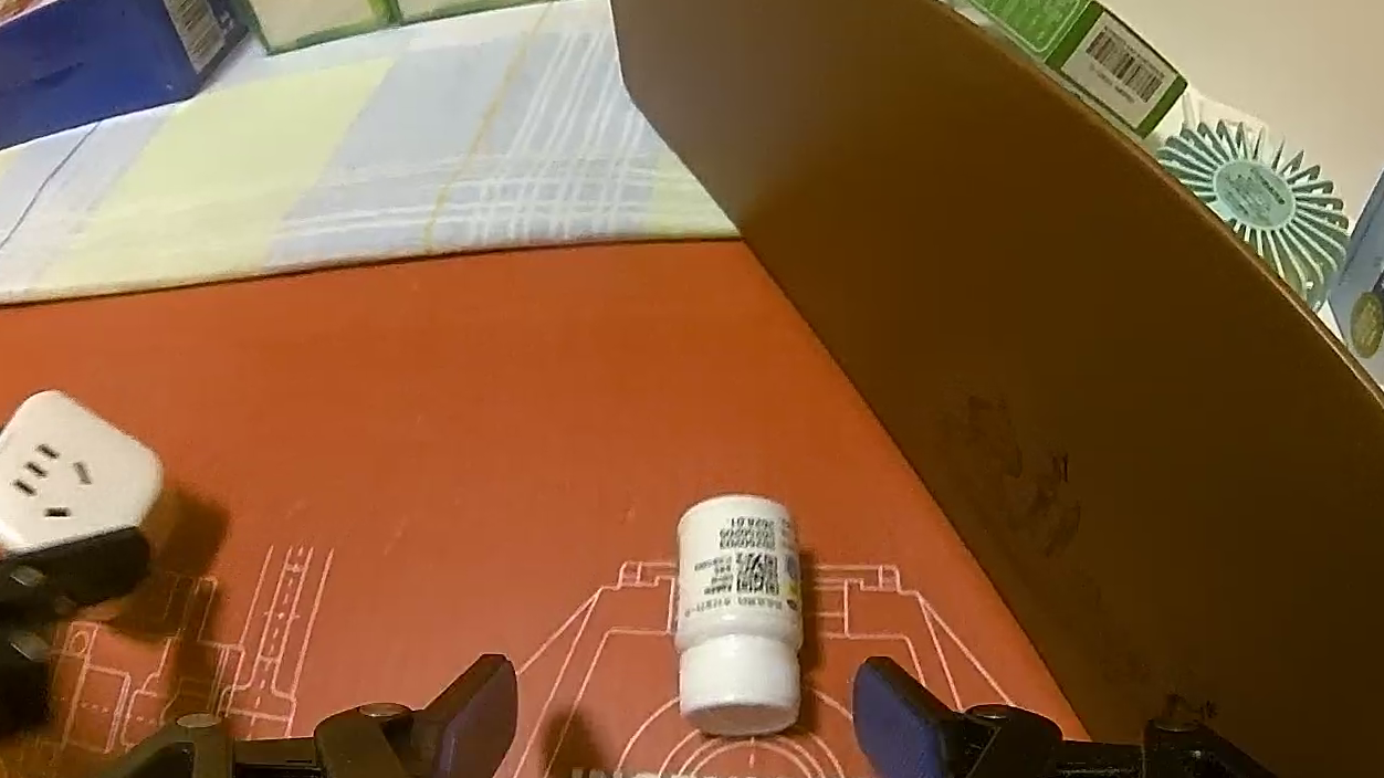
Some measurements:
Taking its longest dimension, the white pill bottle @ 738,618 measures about 5.2 centimetres.
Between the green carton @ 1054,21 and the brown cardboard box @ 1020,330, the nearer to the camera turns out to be the brown cardboard box.
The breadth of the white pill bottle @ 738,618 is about 2.7 centimetres.
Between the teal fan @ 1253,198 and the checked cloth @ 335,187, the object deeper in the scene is the checked cloth.
